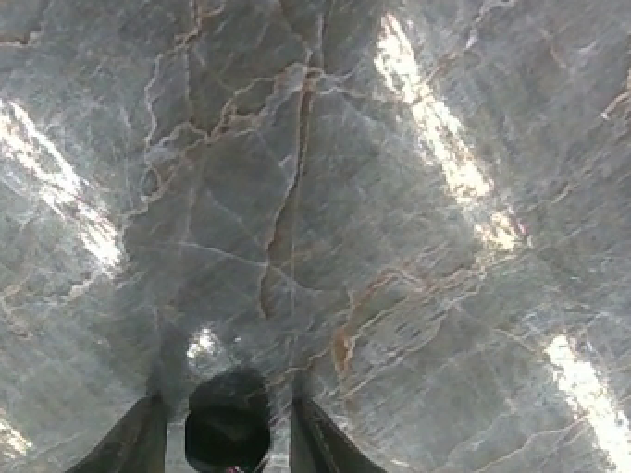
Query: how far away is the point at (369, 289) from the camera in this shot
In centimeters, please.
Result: About 13.8 cm.
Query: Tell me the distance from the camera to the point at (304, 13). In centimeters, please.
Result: The camera is 11.6 cm from the point at (304, 13).
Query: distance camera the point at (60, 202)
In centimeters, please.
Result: Depth: 12.5 cm.
